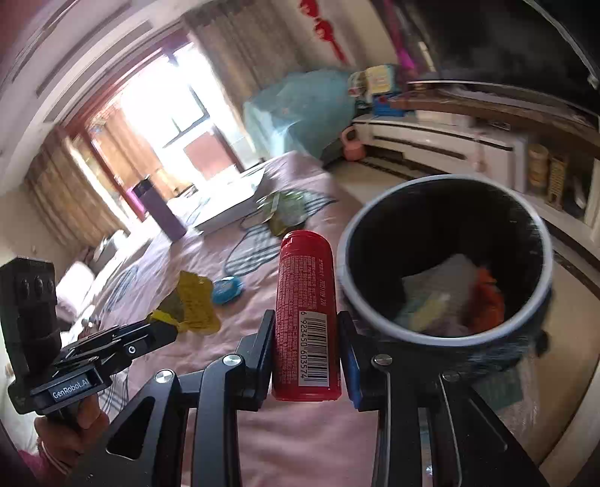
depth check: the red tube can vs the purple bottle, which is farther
purple bottle

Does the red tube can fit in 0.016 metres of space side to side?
nope

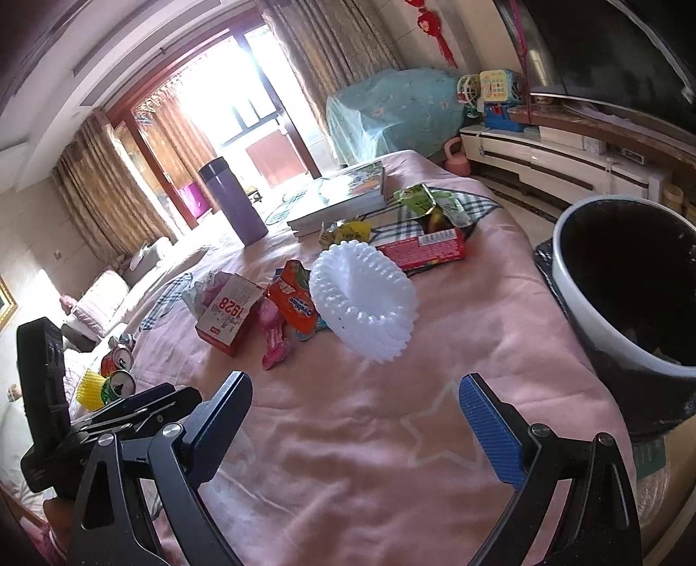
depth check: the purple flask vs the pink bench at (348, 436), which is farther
purple flask

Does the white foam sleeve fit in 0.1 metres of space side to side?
yep

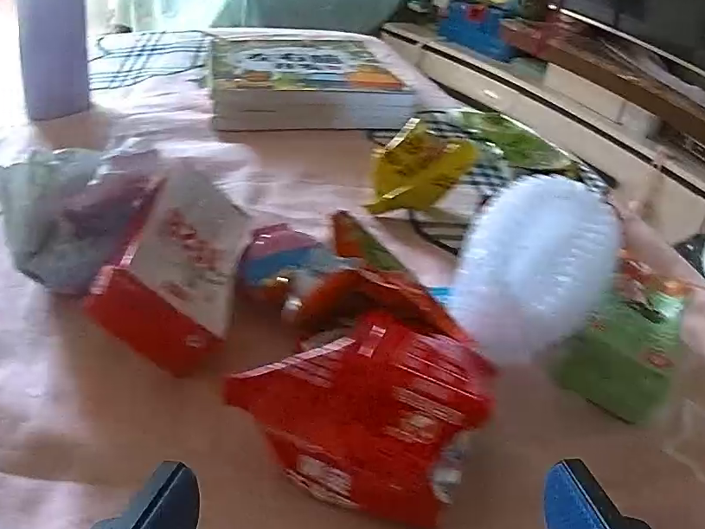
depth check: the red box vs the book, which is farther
book

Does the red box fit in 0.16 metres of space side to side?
yep

